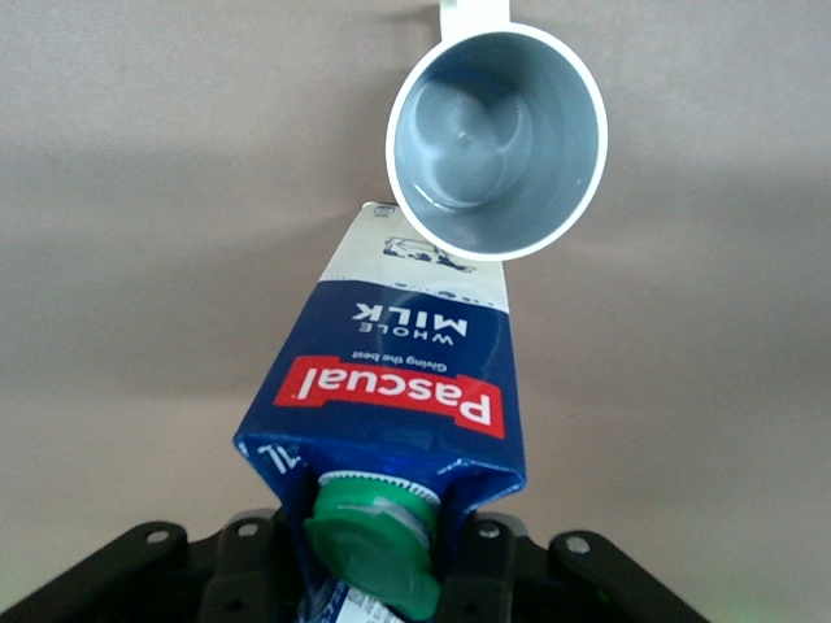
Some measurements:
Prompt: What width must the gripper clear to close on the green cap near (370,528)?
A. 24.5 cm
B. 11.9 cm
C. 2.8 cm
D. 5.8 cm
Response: C.

